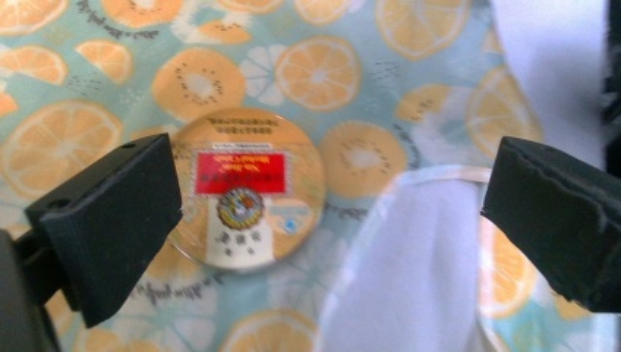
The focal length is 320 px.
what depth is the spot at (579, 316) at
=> 15.0 cm.
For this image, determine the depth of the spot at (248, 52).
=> 18.6 cm.
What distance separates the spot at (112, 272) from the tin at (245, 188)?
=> 7.0 cm.
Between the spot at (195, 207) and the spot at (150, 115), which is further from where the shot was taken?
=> The spot at (150, 115).
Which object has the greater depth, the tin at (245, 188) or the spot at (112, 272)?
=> The tin at (245, 188).
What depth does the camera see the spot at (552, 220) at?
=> 6.7 cm.
